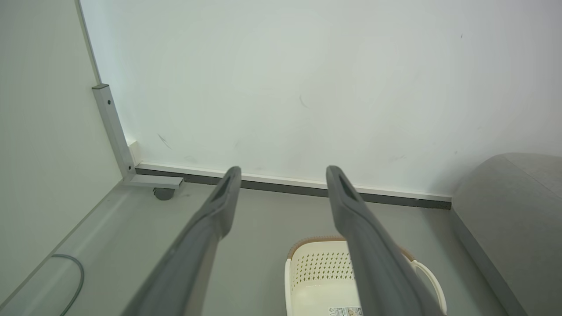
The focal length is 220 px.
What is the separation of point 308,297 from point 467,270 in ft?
1.629

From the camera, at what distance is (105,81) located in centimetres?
60.6

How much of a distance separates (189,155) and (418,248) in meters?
0.803

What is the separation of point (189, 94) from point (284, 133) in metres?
0.306

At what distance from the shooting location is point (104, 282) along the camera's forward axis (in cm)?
48.1

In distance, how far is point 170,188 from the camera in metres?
0.676

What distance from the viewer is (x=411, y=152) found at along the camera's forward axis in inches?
27.34

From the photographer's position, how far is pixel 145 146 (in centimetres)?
71.4

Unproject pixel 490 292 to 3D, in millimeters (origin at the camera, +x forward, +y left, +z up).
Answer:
(556, -581, -343)

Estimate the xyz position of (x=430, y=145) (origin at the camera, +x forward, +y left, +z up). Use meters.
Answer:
(0.680, -0.484, 0.074)

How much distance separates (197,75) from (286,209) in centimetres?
49.7

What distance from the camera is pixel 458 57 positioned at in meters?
0.544

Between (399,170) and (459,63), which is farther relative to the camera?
(399,170)

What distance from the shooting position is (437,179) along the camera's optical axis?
74.7cm

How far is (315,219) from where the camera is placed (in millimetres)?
708

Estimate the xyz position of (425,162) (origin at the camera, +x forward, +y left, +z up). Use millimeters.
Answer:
(714, -487, 21)

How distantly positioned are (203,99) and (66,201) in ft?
1.360

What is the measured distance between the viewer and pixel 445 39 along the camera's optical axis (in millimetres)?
524

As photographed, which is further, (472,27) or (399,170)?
(399,170)

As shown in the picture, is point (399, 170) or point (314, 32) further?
point (399, 170)

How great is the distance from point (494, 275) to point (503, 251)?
7.4cm
